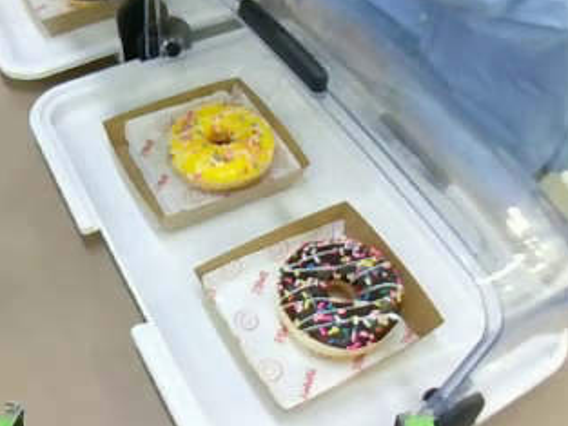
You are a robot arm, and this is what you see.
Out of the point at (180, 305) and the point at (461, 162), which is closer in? The point at (461, 162).
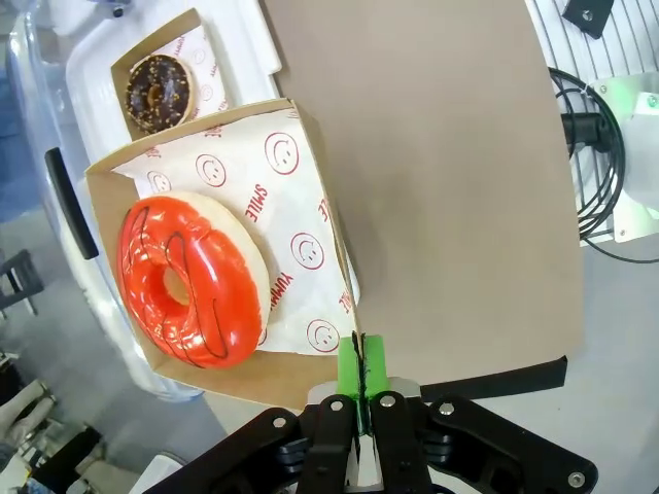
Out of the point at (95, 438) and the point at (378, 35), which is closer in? The point at (378, 35).
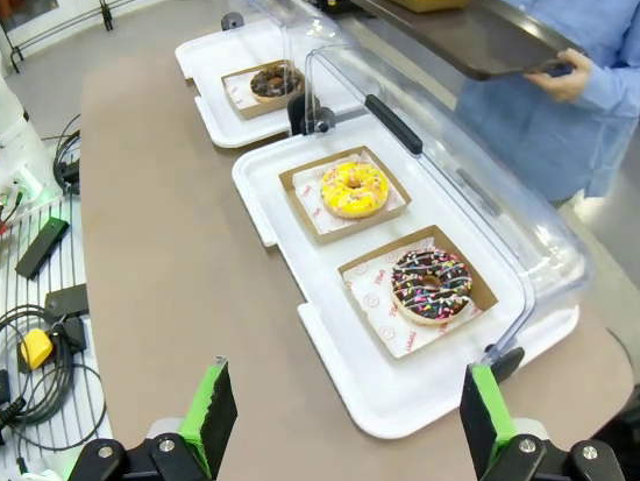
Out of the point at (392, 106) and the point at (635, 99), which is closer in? The point at (392, 106).
